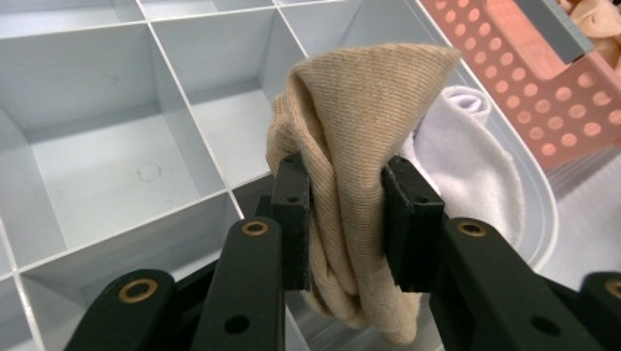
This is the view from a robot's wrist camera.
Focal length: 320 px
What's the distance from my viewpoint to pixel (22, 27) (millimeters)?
Approximately 167 mm.
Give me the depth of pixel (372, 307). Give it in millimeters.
Depth: 93 mm.
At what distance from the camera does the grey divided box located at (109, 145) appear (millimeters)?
Around 157 mm.
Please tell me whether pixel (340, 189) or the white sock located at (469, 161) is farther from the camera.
The farther one is the white sock located at (469, 161).
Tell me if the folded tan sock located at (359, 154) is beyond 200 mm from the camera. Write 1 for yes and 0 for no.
0
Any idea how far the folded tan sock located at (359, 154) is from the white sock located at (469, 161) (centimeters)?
Estimated: 6.8 cm.
